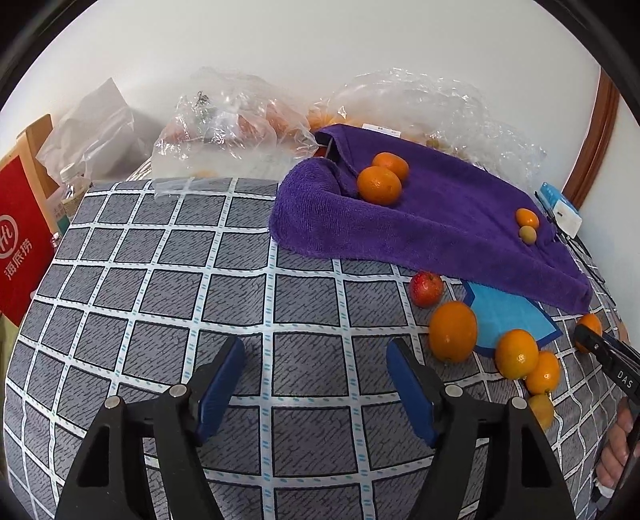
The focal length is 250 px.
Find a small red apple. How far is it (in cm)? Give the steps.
Pixel: (425, 286)
Edges: (426, 271), (426, 307)
Size in pixels = 307 − 271 = 36 px
Real size ≈ 2.2 cm
Distance = focal length × real size / size in pixels = 250 × 2.2 / 36 = 15.3 cm
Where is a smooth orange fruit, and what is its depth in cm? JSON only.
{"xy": [454, 324], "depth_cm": 11.6}
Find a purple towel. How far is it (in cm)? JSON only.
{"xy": [443, 241], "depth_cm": 15.0}
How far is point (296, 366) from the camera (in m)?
0.115
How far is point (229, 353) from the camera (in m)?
0.095
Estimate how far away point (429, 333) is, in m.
0.126
